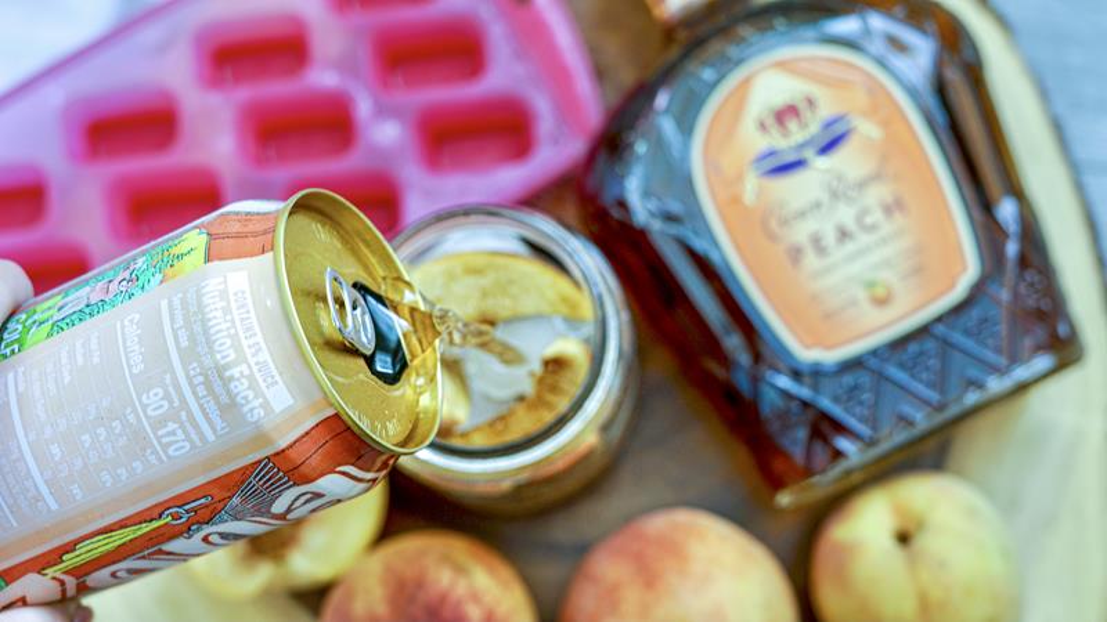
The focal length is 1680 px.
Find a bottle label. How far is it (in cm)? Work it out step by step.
Position in the image: (830, 202)
Edge pixels: (756, 61), (902, 332)
Span in the image = √((902 - 756)² + (332 - 61)²) = 308 px
Actual span ≈ 8.5 cm
Distance = focal length · actual span / span in the image = 1680 · 8.5 / 308 = 46.4 cm
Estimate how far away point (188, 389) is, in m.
0.33
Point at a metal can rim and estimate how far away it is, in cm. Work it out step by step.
Position in the image: (300, 332)
Edge pixels: (295, 194), (378, 448)
Span in the image = √((378 - 295)² + (448 - 194)²) = 267 px
Actual span ≈ 5.1 cm
Distance = focal length · actual span / span in the image = 1680 · 5.1 / 267 = 32.1 cm
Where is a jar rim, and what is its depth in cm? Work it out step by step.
Position in the image: (601, 333)
Edge pixels: (529, 209), (543, 458)
Span in the image = √((543 - 529)² + (458 - 209)²) = 249 px
Actual span ≈ 6.4 cm
Distance = focal length · actual span / span in the image = 1680 · 6.4 / 249 = 43.2 cm
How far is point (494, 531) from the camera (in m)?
0.49
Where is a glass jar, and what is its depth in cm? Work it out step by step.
Position in the image: (594, 400)
Edge pixels: (527, 212), (541, 507)
Span in the image = √((541 - 527)² + (507 - 212)²) = 295 px
Actual span ≈ 7.8 cm
Distance = focal length · actual span / span in the image = 1680 · 7.8 / 295 = 44.4 cm
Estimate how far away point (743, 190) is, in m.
0.46
